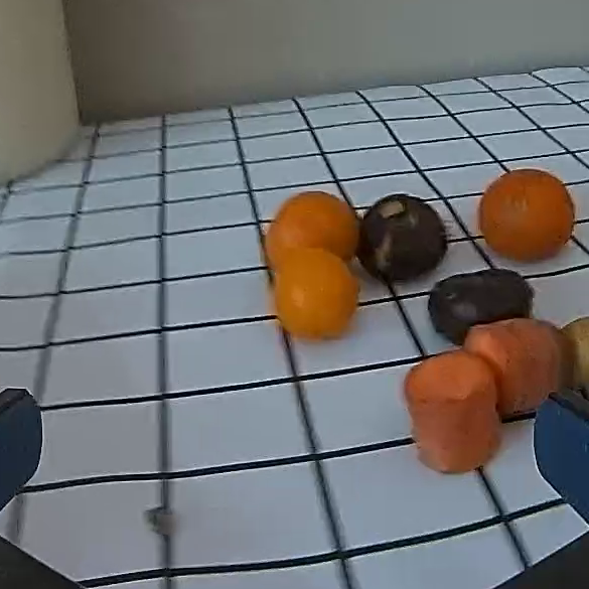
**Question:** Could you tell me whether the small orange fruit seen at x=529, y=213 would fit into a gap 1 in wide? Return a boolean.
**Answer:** false

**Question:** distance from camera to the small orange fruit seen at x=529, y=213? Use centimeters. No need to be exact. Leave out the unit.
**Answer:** 31

